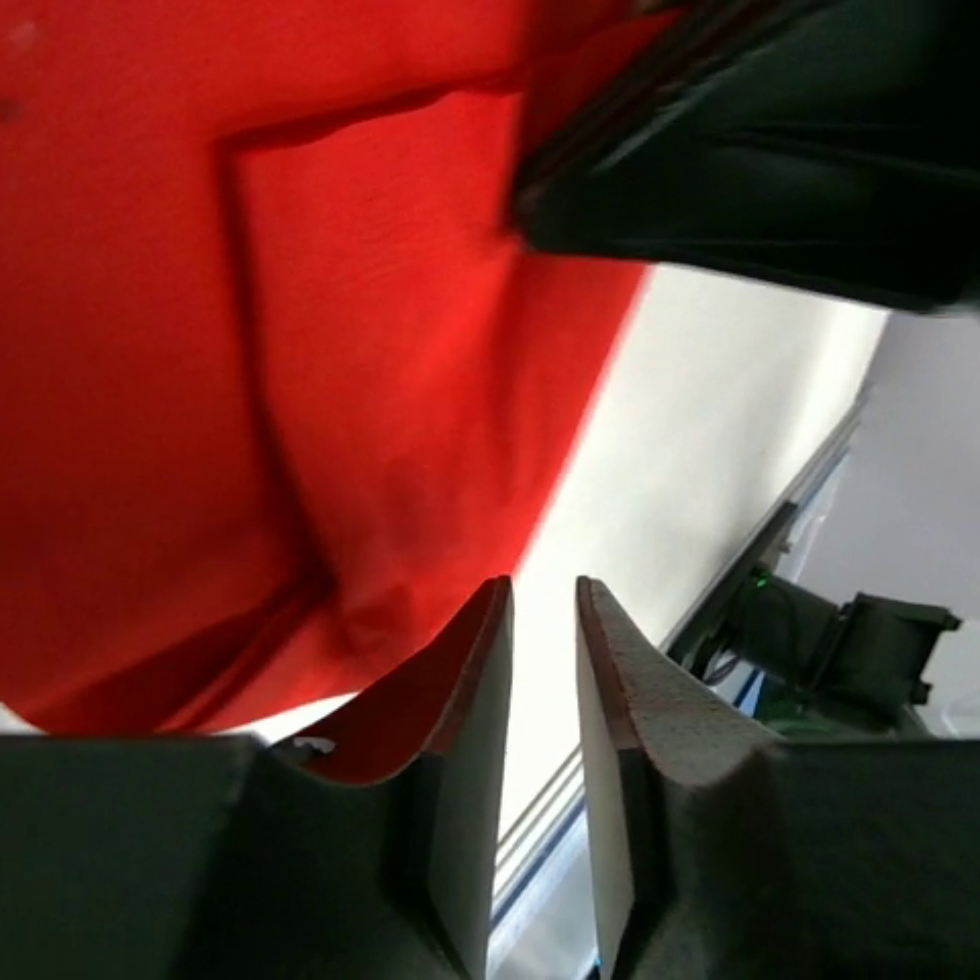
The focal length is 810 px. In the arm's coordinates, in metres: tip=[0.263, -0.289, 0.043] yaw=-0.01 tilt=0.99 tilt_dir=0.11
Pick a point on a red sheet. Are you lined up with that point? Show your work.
Red sheet: pixel (243, 378)
Where the gripper would land if it went straight down: (420, 522)
Offset right in the image ≈ -0.022 m
Offset up in the image ≈ 0.046 m
Image right, in the arm's axes = (cos(yaw), sin(yaw)) = (cos(-0.01), sin(-0.01)) = (1.000, -0.010)
Image up, in the arm's axes = (-sin(yaw), cos(yaw)) = (0.010, 1.000)
Move = offset right × image right + offset up × image up = -0.022 × (1.000, -0.010) + 0.046 × (0.010, 1.000) = (-0.022, 0.046) m
New position = tip + move = (0.263, -0.289) + (-0.022, 0.046) = (0.241, -0.243) m
Distance to move = √((-0.022)² + 0.046²) = 0.051 m
Lined up (within 0.02 m)? 0.051 ≥ 0.02, so no
